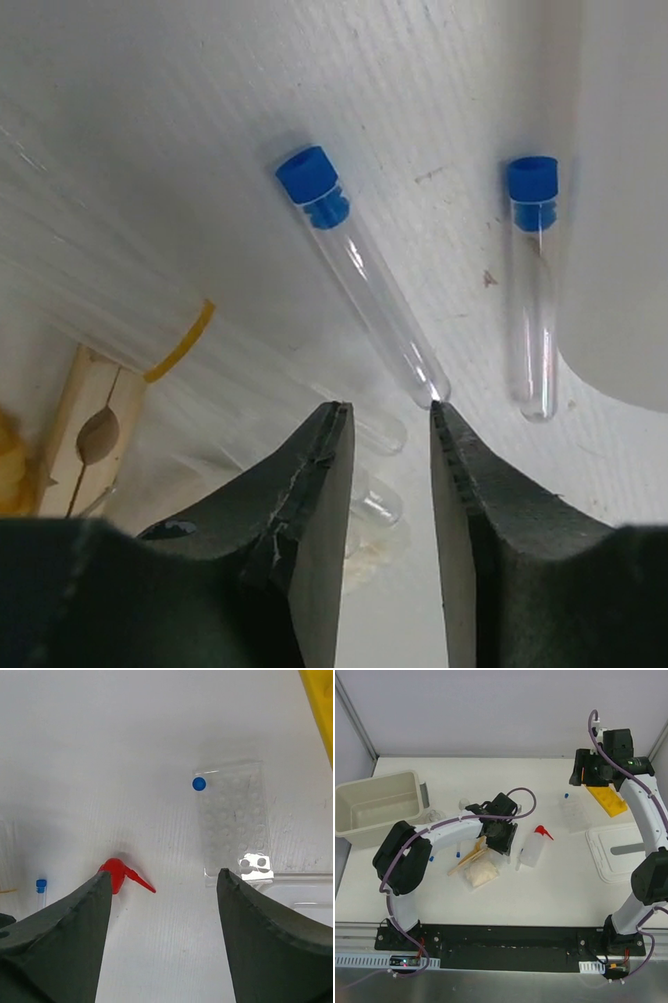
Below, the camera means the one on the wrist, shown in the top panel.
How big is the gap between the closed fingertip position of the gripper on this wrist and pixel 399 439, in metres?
0.049

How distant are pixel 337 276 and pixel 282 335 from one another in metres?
0.023

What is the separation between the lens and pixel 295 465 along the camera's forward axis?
0.099 metres

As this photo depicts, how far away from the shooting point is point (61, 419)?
0.161 metres

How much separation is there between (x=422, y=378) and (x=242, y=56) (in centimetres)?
10.1

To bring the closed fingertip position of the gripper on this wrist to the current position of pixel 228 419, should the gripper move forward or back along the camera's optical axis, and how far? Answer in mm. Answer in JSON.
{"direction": "forward", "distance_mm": 32}

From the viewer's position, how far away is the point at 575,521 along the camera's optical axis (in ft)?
0.240

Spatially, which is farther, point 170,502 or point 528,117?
point 170,502

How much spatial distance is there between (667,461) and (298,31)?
0.197 meters

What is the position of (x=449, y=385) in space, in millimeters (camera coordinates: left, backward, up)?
(-37, -187, -16)

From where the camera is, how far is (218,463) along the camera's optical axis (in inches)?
7.35

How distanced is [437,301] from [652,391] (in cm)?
6.2

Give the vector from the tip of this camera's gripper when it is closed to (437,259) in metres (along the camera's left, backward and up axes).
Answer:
(-0.015, -0.017, 0.041)

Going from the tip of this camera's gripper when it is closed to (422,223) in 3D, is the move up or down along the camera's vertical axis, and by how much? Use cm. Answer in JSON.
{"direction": "up", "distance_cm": 5.0}

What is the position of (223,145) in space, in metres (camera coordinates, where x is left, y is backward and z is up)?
(0.025, -0.145, 0.044)

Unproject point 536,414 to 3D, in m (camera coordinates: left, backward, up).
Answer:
(-0.068, -0.198, -0.027)

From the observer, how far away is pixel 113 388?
0.518 feet

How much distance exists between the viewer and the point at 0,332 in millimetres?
160

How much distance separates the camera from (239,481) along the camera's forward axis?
9.4 centimetres

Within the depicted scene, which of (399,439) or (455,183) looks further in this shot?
(399,439)

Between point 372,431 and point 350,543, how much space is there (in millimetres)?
50

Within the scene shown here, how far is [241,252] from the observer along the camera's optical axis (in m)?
0.158

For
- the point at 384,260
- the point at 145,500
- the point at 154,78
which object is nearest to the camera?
the point at 154,78

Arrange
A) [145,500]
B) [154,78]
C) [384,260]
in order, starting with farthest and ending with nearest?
[145,500] > [384,260] > [154,78]

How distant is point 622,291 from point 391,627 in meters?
0.176

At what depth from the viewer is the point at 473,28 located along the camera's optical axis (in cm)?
13.8
